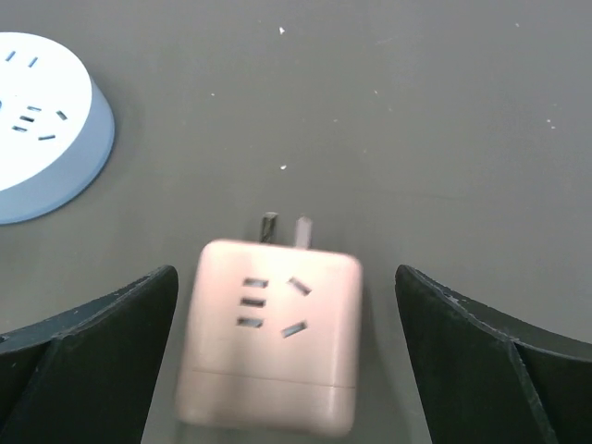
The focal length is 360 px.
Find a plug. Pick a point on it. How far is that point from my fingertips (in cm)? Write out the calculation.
Where the fingertips would meet: at (286, 274), depth: about 14.9 cm
Plug: at (270, 360), depth: about 11.3 cm
Forward = object depth - fingertip depth = 11.3 - 14.9 = -3.6 cm
Right of the fingertips: about -0.4 cm
Down from the fingertips: about 2.2 cm
Total distance = sqrt(forward^2 + right^2 + down^2) = sqrt((-3.6)^2 + (-0.4)^2 + 2.2^2) = 4.2 cm
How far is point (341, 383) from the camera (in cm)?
11.3
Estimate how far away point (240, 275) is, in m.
0.12
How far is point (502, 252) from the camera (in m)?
0.19
